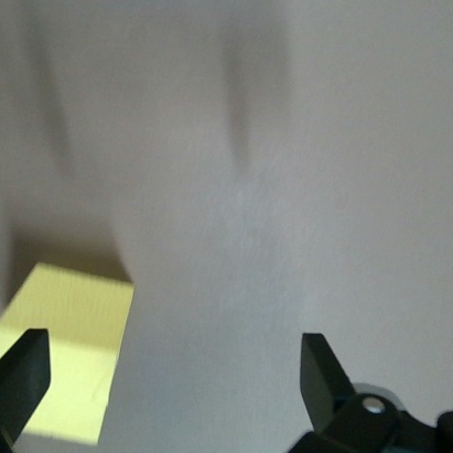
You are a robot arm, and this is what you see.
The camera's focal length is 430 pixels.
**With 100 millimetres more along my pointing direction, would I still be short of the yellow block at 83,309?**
no

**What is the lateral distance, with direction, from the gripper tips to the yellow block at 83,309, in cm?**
left 5

